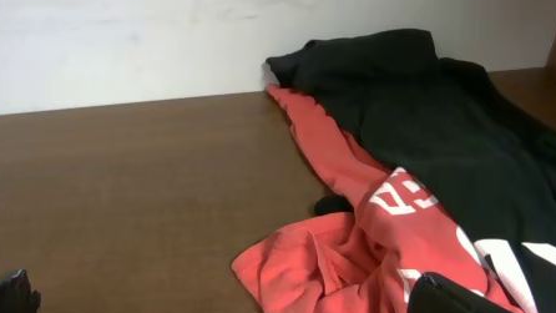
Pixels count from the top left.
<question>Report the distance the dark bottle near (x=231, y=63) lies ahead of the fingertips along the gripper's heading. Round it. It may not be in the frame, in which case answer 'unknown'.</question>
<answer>unknown</answer>
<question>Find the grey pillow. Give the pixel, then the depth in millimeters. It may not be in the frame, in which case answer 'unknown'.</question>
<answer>unknown</answer>
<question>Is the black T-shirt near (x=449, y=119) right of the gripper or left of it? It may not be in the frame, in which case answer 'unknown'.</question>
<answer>Right</answer>
